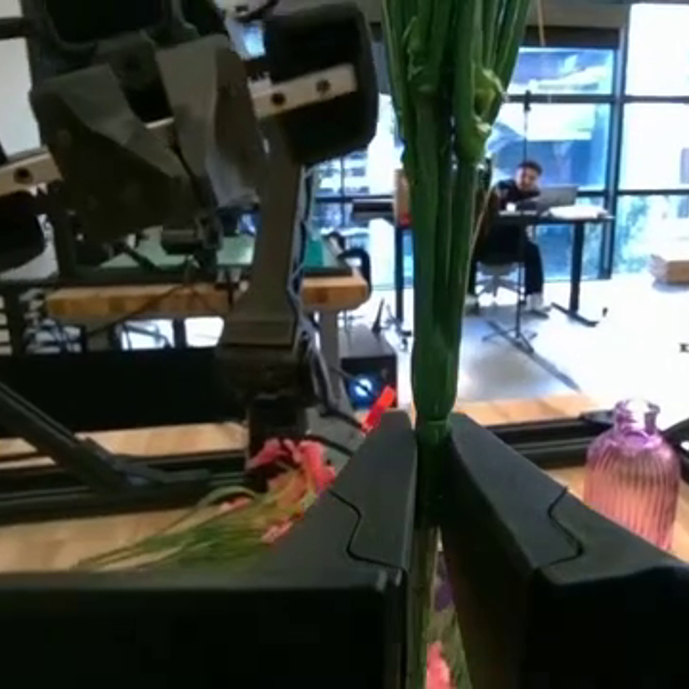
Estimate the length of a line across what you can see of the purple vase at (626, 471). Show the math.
True span ≈ 5.9 cm
Endpoints: (586, 466), (679, 478)
Span in the image = √((679 - 586)² + (478 - 466)²) = 94 px
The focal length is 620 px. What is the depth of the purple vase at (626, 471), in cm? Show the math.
Distance = focal length × true span / span in the image = 620 × 5.9 / 94 = 38.9 cm
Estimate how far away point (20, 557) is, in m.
0.467
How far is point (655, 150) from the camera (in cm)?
451.0
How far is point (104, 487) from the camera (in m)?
0.520
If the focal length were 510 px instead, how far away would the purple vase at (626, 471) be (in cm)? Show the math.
Distance = focal length × true span / span in the image = 510 × 5.9 / 94 = 32.0 cm
